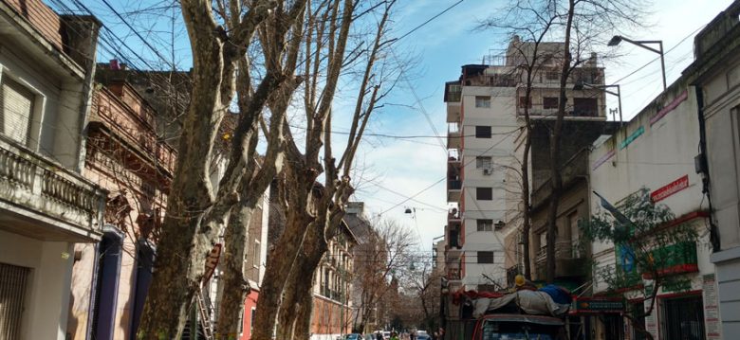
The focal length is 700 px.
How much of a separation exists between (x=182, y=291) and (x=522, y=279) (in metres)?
9.44

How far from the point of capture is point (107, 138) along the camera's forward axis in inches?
554

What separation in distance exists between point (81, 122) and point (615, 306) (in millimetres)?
11386

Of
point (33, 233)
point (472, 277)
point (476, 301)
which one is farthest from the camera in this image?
point (472, 277)

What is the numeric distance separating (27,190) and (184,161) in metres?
3.71

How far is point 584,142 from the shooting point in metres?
32.1

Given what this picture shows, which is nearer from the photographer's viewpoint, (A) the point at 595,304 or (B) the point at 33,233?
(B) the point at 33,233

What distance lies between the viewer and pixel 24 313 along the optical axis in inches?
489

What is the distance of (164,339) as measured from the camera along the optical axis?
7742 millimetres

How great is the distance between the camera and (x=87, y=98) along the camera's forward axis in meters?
13.4

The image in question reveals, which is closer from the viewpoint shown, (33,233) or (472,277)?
(33,233)

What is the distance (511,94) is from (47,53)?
30.2m

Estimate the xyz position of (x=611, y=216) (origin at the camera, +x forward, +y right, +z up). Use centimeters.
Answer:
(1859, 645, -124)

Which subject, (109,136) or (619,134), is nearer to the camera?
(109,136)

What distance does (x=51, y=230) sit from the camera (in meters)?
11.7

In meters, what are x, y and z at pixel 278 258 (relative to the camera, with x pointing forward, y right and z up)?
(15.40, -2.03, -1.95)

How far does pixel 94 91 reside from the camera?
45.7 ft

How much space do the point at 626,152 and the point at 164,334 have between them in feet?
49.3

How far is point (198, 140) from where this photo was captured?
27.1 feet

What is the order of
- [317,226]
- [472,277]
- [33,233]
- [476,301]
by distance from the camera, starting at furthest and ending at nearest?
[472,277]
[317,226]
[476,301]
[33,233]

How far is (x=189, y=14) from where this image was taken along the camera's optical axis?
28.5 feet

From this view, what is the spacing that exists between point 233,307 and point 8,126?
5035 mm

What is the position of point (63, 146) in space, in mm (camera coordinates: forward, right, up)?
(13031, -5745, 444)
